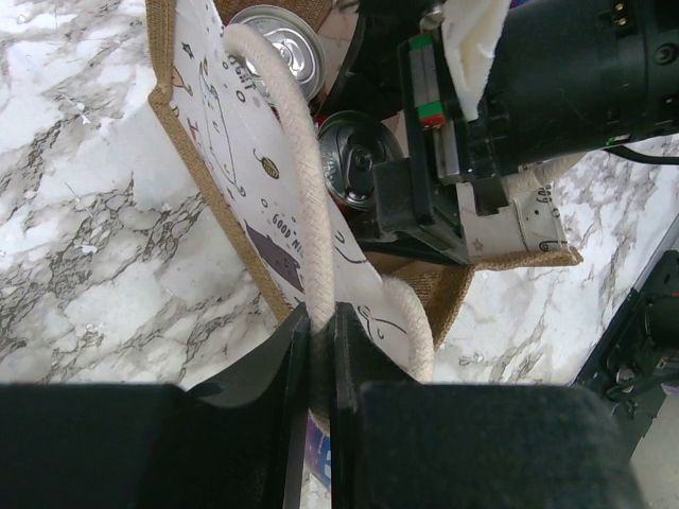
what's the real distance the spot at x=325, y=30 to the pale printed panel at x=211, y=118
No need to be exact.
About 14 cm apart.
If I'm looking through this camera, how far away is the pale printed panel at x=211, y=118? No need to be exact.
Depth: 21 cm.
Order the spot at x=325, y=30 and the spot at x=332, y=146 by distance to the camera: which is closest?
The spot at x=332, y=146 is nearer.
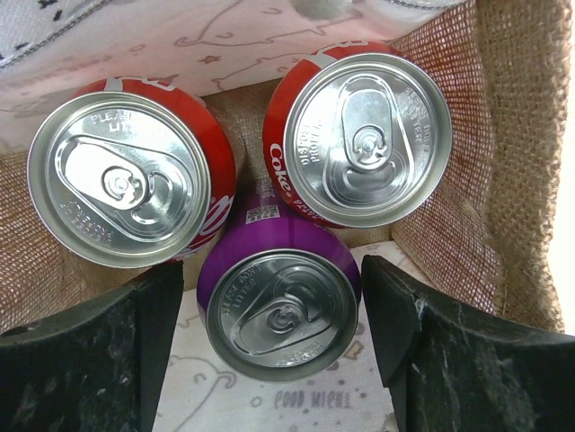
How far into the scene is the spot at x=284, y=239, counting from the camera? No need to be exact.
Around 12 cm.
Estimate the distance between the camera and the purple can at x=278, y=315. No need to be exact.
Estimated at 12 cm.
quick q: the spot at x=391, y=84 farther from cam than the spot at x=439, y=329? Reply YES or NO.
YES.
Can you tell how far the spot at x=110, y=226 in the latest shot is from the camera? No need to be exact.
Approximately 11 cm.
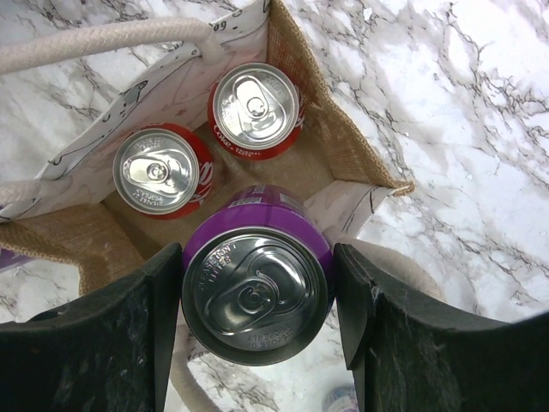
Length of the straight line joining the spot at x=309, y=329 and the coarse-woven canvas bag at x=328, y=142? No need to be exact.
Just about 18 cm.
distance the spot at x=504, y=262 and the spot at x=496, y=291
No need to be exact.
The distance is about 3 cm.
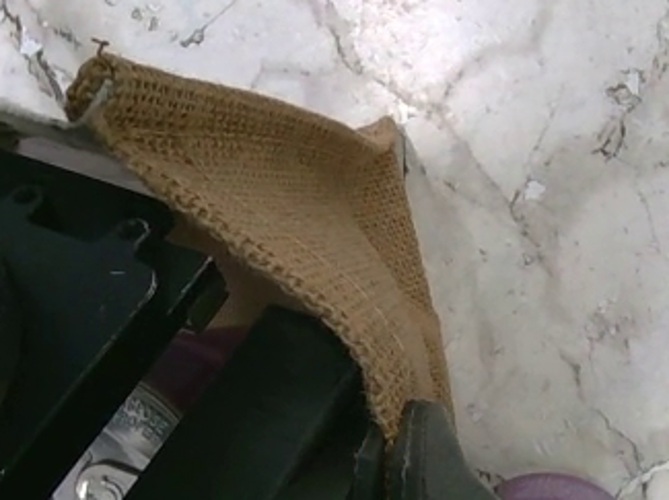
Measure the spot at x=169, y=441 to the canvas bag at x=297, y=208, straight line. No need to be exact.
Approximately 6 cm.
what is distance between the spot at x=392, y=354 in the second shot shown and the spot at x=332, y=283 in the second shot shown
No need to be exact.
3 cm or so.
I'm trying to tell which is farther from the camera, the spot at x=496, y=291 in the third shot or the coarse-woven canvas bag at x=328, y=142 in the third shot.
Probably the spot at x=496, y=291 in the third shot.
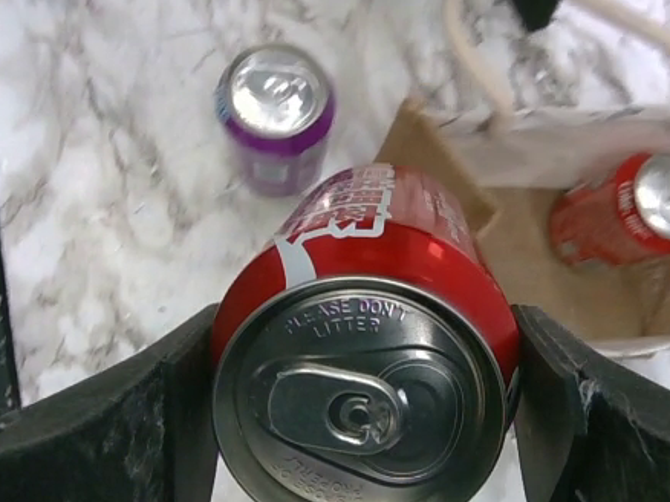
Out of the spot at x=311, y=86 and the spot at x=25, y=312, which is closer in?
It's the spot at x=311, y=86.
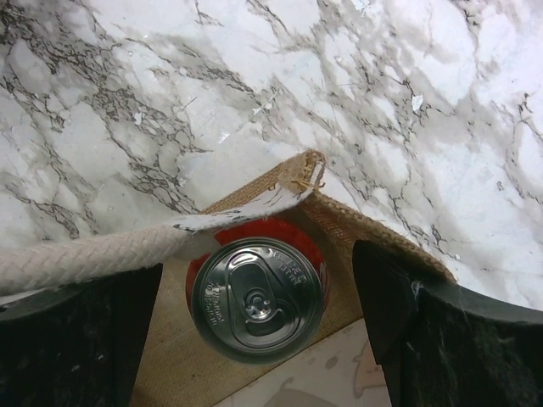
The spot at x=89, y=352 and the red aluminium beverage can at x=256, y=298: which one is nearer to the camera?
The spot at x=89, y=352 is closest.
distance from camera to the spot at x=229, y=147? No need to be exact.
Around 24 cm.
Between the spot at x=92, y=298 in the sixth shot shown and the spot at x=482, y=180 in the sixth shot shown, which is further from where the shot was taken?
That would be the spot at x=482, y=180 in the sixth shot shown.
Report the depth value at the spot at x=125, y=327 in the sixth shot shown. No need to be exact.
Roughly 11 cm from the viewpoint.
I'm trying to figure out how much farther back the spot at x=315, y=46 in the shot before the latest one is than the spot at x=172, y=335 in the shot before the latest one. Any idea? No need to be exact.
Something like 33 cm.
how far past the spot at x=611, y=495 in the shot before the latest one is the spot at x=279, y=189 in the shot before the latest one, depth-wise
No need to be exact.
Around 33 cm deeper.
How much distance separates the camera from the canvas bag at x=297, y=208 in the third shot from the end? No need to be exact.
Roughly 17 cm from the viewpoint.
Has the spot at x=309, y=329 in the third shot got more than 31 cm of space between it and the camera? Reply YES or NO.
NO.
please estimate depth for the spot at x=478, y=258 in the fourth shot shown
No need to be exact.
The camera is 27 cm from the spot at x=478, y=258 in the fourth shot shown.
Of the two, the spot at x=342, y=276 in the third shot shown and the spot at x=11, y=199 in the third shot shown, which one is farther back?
The farther one is the spot at x=11, y=199 in the third shot shown.
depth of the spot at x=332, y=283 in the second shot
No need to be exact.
I'd say 12 cm.
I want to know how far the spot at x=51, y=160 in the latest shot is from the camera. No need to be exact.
The spot at x=51, y=160 in the latest shot sits about 24 cm away.
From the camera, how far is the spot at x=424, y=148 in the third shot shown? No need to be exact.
34 cm or so.
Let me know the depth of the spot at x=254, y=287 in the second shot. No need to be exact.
Maybe 12 cm.
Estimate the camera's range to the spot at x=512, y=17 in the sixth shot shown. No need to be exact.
24 cm or so.
